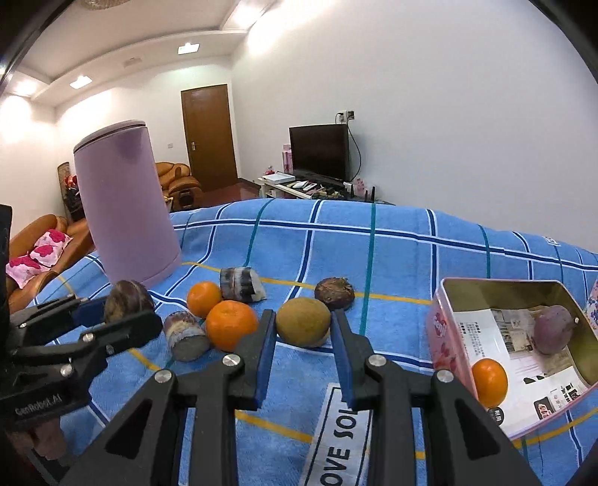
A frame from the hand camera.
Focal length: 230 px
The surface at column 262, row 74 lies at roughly 233 centimeters from the camera.
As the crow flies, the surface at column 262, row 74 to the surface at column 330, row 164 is 198 centimeters.
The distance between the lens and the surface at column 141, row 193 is 24 centimeters.
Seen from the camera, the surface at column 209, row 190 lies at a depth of 412 centimeters.
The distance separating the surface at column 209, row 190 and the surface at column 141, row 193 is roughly 438 centimeters.
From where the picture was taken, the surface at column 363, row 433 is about 11 centimeters away.
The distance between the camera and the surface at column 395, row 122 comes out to 120 centimeters.
